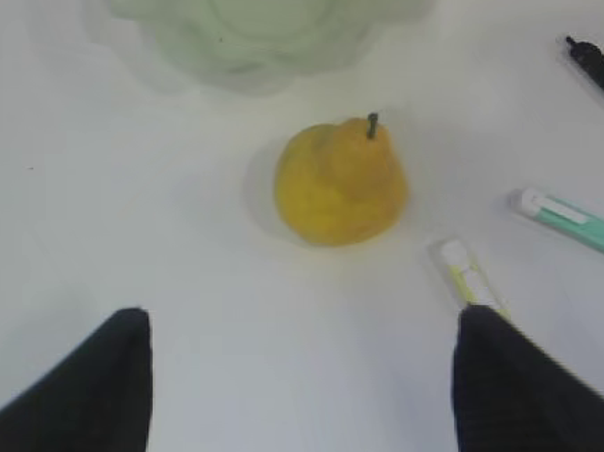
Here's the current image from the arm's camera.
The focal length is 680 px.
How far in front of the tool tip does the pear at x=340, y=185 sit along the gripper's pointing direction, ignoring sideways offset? 23 centimetres
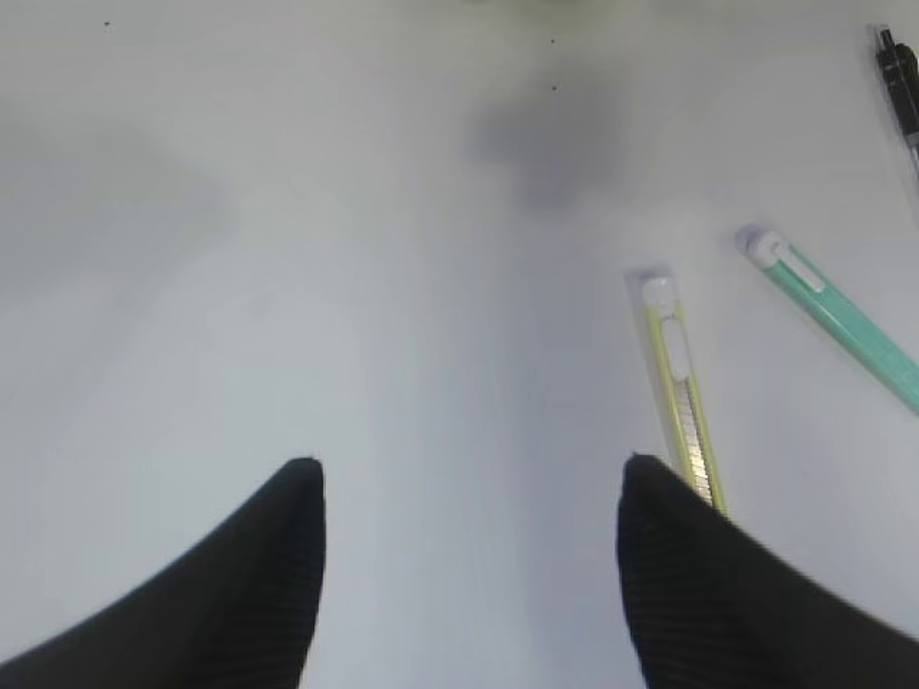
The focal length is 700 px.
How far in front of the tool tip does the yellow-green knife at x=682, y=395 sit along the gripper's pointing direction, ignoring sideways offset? 20 centimetres
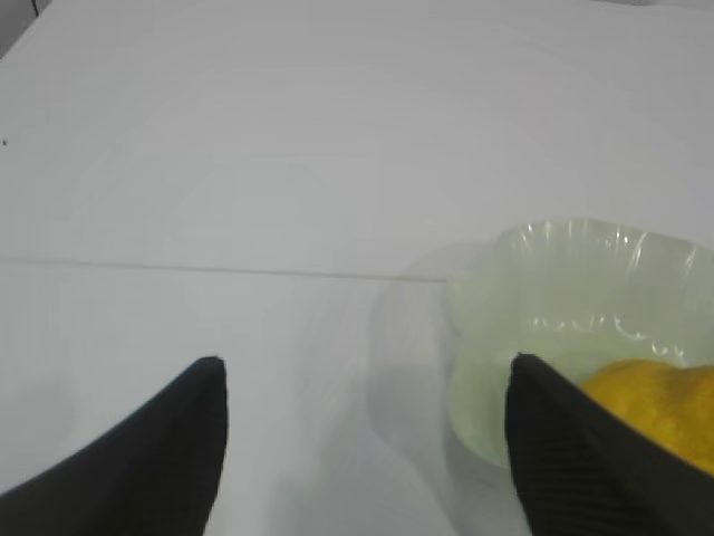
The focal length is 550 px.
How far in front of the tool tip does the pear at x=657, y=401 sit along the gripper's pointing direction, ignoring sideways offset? 10 centimetres
